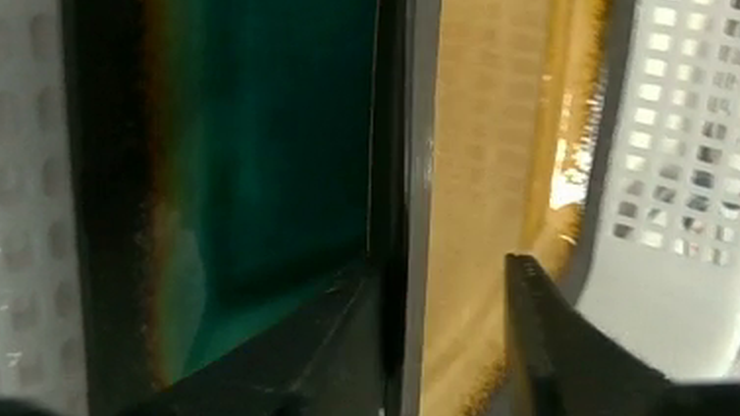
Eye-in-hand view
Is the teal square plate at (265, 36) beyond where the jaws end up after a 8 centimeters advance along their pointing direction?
No
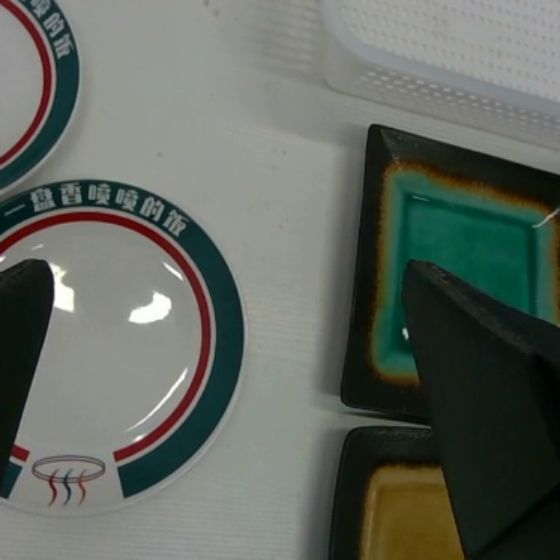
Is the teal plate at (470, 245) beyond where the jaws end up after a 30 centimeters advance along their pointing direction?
No
